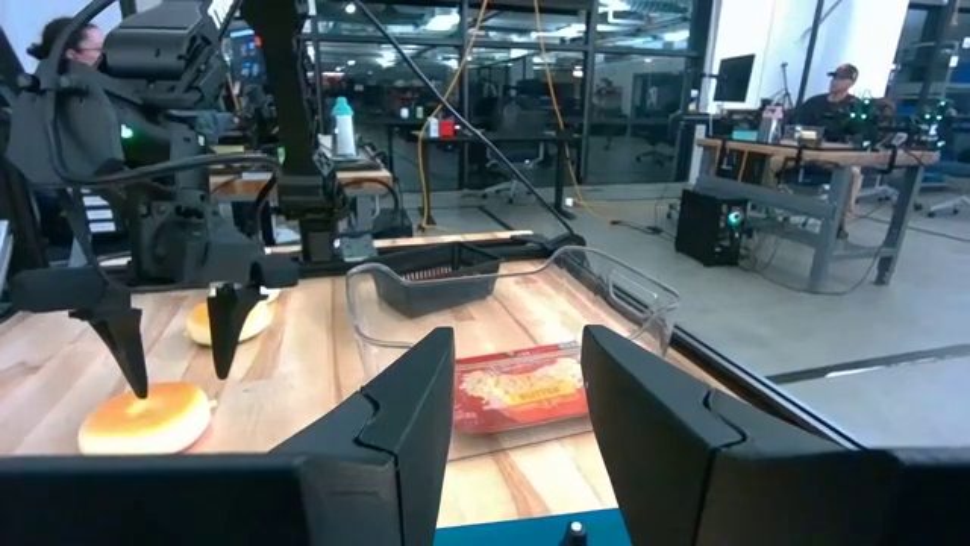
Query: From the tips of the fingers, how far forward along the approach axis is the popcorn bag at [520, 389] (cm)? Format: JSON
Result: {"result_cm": 25.3}
